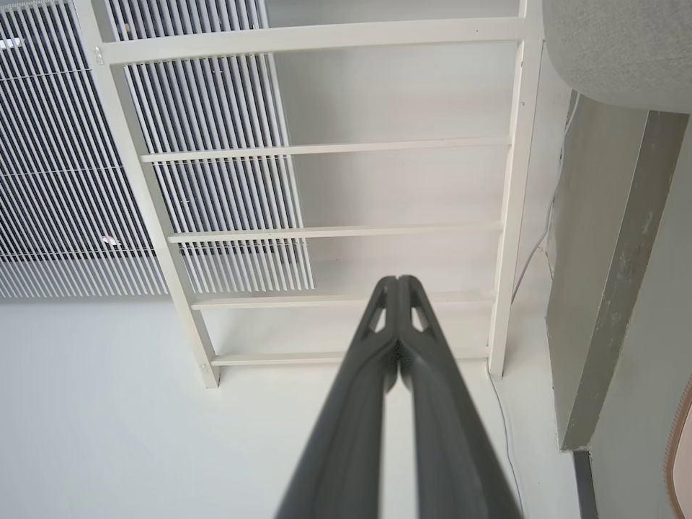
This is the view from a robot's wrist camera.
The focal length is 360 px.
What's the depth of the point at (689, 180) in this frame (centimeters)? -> 49.8 cm from the camera.
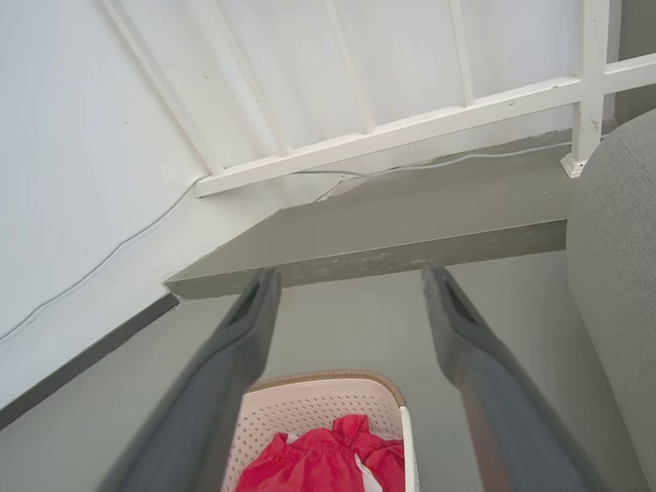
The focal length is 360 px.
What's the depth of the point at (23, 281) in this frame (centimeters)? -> 77.5 cm from the camera.
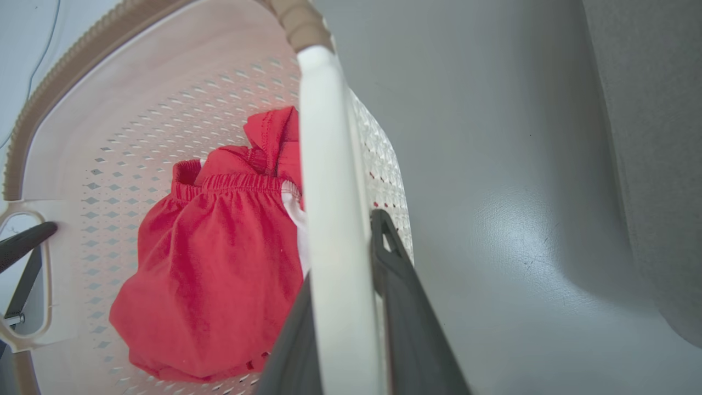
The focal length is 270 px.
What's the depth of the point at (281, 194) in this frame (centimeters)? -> 18.3 cm from the camera.
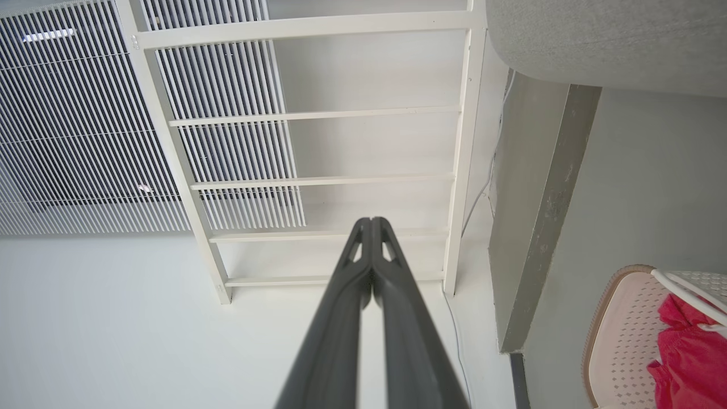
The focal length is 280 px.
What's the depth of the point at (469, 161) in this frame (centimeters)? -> 78.2 cm from the camera.
